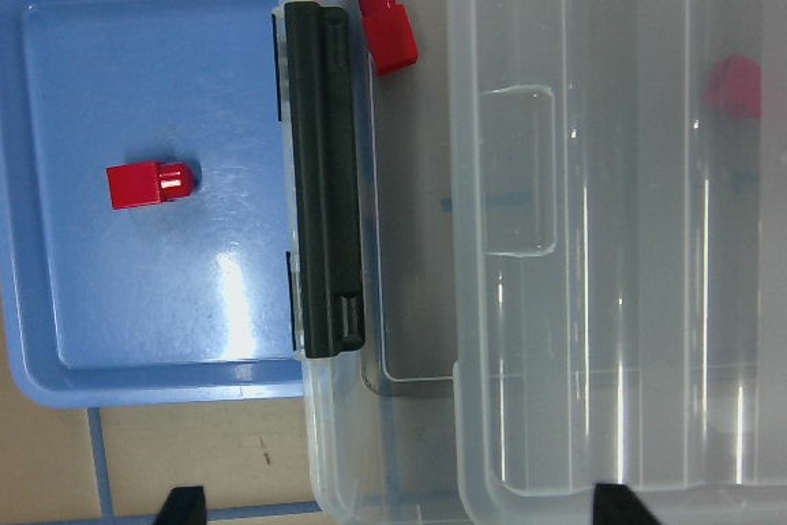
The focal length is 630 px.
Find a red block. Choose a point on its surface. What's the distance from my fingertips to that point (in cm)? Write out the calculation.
Where the fingertips would meet: at (402, 491), depth ~ 16.0 cm
Red block: at (388, 30), depth ~ 44.0 cm
Ahead = object depth - fingertip depth = 44.0 - 16.0 = 28.0 cm
Right of the fingertips ~ 1.0 cm
Down from the fingertips ~ -22.0 cm
Distance = sqrt(ahead**2 + right**2 + down**2) = sqrt(28.0**2 + 1.0**2 + (-22.0)**2) = 35.6 cm
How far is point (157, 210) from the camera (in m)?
0.493
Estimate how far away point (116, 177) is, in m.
0.457
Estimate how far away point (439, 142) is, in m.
0.479
